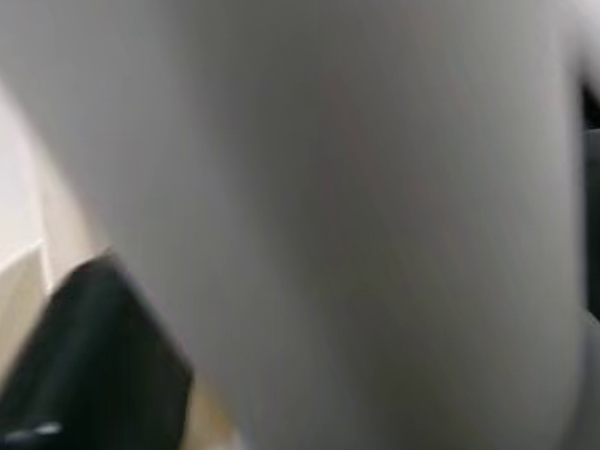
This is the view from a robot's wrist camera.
pixel [442, 153] depth from viewpoint	4.6 cm
camera range to pixel [269, 29]	3.8 cm
pixel [70, 41] / pixel [293, 284] distance	2.5 cm
pixel [269, 29] → pixel [225, 214] length	1.5 cm
Euclidean distance pixel [79, 0] to pixel [442, 153]	2.5 cm
